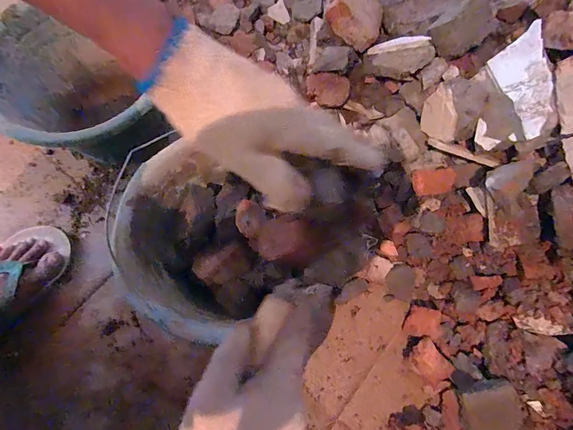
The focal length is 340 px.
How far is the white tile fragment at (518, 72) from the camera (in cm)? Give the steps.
Edge pixels: (514, 40), (533, 138)
Physical size ≈ 13.3 cm
Size in pixels = √((533 - 514)² + (138 - 40)²) = 100 px
Depth = focal length × physical size / size in pixels = 340 × 13.3 / 100 = 45.2 cm
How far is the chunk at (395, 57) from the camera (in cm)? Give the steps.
Edge pixels: (364, 70), (434, 47)
Physical size ≈ 10.9 cm
Size in pixels = √((434 - 364)² + (70 - 47)²) = 74 px
Depth = focal length × physical size / size in pixels = 340 × 10.9 / 74 = 50.1 cm
